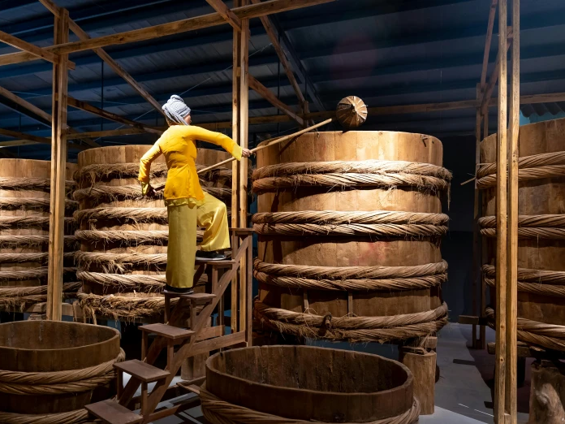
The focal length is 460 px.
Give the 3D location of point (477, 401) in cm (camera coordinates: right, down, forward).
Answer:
(172, 167, 409)

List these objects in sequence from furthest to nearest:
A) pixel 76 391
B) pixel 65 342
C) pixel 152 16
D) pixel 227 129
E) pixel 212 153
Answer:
pixel 227 129
pixel 152 16
pixel 212 153
pixel 65 342
pixel 76 391

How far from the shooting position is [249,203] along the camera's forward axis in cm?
482

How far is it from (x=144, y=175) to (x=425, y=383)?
292 cm

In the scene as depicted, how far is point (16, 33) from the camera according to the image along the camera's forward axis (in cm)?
677

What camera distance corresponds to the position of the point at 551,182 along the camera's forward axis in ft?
11.6

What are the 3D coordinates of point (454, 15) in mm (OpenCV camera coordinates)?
(2117, -2418, 5709)

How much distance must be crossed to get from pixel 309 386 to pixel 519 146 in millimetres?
2517

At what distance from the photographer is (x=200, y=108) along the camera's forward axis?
867cm

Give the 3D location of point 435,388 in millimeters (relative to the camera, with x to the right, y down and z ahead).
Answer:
(1459, 1684, 4413)

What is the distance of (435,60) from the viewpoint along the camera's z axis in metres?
6.60

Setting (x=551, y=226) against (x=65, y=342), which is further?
(x=65, y=342)

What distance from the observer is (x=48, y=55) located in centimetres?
514

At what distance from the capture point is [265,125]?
30.7ft

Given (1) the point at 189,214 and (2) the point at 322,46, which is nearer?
(1) the point at 189,214

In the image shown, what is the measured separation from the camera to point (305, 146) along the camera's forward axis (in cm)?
401

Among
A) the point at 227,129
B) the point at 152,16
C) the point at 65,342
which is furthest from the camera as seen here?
the point at 227,129

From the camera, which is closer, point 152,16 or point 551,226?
point 551,226

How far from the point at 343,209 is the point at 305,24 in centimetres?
323

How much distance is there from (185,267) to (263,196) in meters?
1.13

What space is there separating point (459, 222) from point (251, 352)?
5.39 m

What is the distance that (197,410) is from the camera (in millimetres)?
3915

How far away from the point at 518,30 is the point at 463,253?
4910 millimetres
